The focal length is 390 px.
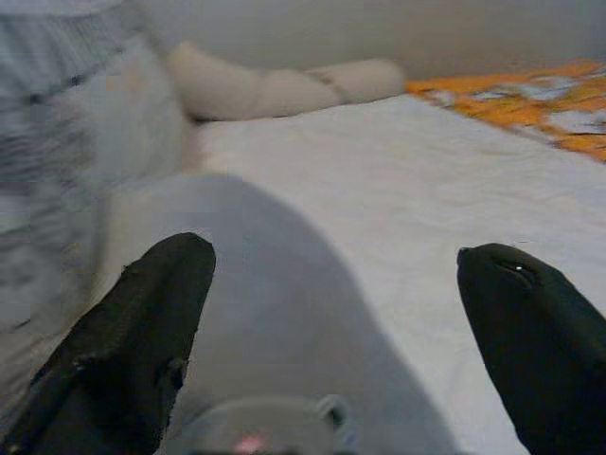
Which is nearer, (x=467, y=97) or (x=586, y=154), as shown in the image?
(x=586, y=154)

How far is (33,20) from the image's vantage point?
1.062 feet

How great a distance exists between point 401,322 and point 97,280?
301 mm

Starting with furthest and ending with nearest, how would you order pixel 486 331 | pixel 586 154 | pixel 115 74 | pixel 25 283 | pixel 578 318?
pixel 586 154 → pixel 115 74 → pixel 25 283 → pixel 486 331 → pixel 578 318

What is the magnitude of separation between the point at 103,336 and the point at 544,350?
0.075 m

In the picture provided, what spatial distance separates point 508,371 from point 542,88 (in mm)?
1339

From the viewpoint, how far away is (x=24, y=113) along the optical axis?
0.259 m

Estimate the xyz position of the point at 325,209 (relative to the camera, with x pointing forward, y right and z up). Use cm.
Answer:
(65.1, 3.1, 3.7)

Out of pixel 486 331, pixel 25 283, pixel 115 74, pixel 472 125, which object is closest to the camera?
pixel 486 331

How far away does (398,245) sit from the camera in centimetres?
55.1

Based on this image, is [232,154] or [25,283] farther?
[232,154]

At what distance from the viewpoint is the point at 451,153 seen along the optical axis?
32.51 inches

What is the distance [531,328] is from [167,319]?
2.68 inches

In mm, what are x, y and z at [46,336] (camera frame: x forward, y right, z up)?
(216, -146, -58)

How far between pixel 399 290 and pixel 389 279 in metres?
0.023

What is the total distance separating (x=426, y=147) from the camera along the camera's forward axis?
2.799 feet

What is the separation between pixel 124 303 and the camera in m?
0.067

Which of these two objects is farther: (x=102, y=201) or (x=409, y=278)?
(x=409, y=278)

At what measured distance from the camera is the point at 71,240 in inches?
10.57

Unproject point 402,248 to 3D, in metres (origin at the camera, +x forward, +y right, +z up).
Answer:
(0.546, 0.135, -0.025)

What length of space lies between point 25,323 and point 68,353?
0.185 m

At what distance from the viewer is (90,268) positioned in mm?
281

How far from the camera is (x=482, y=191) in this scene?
67.6 centimetres
